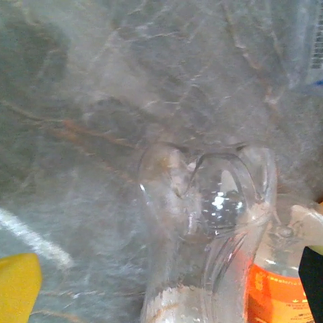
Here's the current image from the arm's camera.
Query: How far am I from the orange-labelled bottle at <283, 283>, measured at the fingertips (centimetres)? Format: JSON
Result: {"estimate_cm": 9.5}
